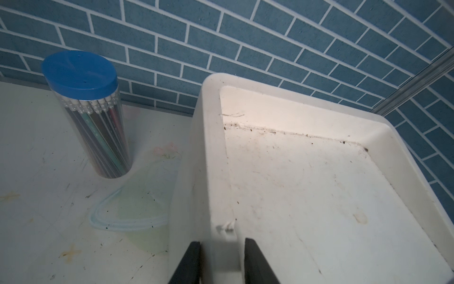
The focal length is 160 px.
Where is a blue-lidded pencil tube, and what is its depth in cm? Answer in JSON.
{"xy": [79, 74], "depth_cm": 17.9}
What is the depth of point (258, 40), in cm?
36.6
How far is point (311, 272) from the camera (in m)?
0.11
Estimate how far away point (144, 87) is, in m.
0.43
